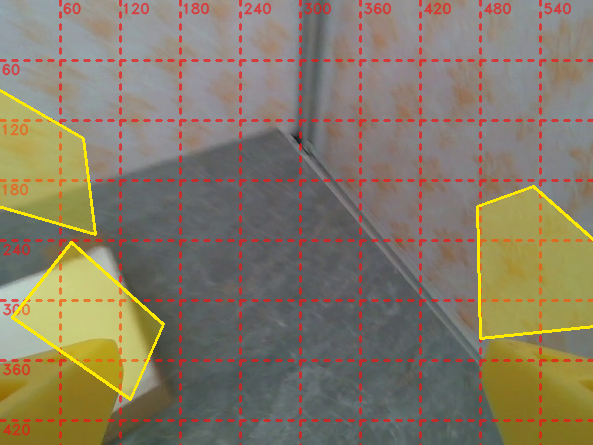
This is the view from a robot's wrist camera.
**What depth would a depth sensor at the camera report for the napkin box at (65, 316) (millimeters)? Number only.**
375

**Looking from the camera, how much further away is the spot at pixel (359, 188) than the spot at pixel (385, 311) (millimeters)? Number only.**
170

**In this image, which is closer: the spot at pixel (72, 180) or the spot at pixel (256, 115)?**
spot at pixel (72, 180)

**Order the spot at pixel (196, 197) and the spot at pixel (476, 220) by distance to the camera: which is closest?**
spot at pixel (476, 220)

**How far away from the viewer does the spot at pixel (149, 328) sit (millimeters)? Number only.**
403

